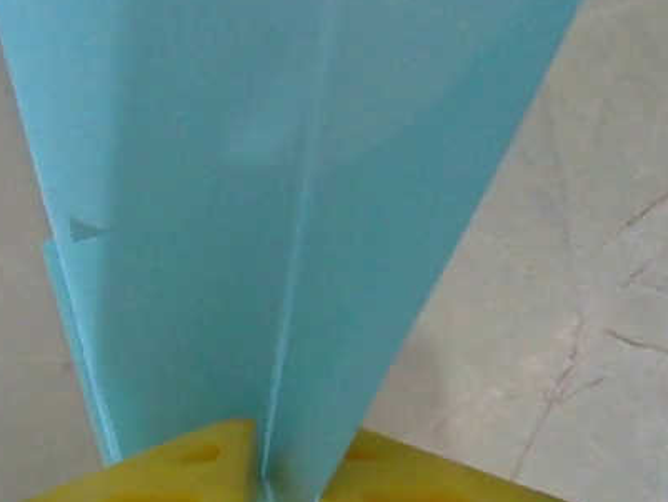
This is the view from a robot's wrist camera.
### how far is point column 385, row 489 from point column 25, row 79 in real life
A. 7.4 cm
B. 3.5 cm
A

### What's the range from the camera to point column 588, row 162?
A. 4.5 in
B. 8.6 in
A

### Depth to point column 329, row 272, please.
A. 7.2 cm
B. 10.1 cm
B

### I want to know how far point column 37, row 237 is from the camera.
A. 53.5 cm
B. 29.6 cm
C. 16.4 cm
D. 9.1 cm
D

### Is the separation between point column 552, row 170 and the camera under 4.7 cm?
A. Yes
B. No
B

